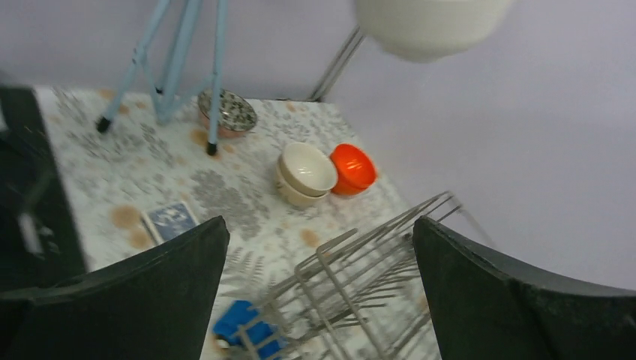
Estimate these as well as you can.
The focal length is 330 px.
Which side of the fingers is the blue toy car at pixel (238,316) on, and how far over? A rough figure will do. Reply in plain English.
Compared with the fingertips, the blue toy car at pixel (238,316) sits off to the side by 0.11 m to the left.
how far is the blue toy car at pixel (238,316) in front of gripper along the direction its pointing
A rough figure will do. Reply in plain English.
The gripper's remaining advance to be level with the blue toy car at pixel (238,316) is 0.05 m.
